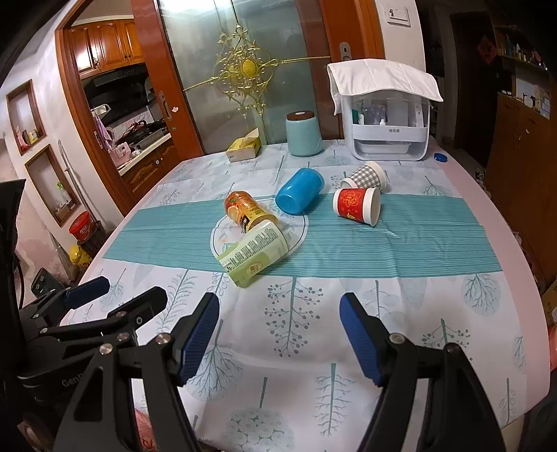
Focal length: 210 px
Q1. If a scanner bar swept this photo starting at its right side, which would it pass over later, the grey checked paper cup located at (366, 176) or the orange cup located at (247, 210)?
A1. The orange cup.

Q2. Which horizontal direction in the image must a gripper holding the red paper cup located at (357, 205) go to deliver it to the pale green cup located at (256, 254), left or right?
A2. Left.

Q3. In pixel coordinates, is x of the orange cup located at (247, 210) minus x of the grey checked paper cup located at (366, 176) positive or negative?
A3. Negative.

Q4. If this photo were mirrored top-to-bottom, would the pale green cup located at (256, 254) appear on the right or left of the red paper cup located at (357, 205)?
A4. Left.

